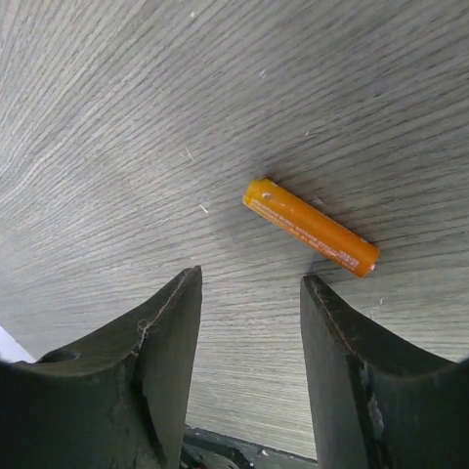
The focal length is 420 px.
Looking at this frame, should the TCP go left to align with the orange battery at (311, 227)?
No.
